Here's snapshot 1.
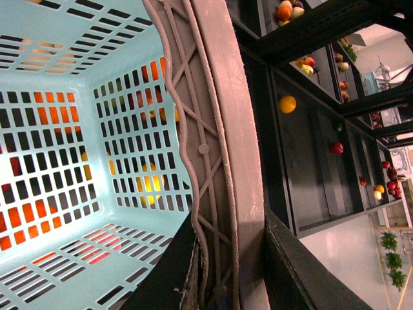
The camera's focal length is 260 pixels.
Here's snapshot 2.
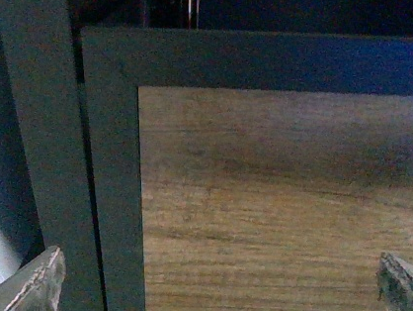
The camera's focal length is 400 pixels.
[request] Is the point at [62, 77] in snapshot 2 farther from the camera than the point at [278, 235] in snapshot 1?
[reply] yep
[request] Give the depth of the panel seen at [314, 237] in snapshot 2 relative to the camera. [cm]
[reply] 27.2 cm
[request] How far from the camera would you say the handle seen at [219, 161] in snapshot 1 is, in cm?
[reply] 7.9 cm
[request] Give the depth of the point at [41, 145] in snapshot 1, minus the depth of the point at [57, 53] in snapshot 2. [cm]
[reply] 9.2 cm
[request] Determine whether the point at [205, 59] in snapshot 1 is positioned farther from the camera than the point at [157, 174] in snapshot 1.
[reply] nope
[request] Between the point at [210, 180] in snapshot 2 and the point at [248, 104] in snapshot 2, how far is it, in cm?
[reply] 5.4 cm
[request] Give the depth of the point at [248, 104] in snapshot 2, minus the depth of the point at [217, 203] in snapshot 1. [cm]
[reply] 14.9 cm
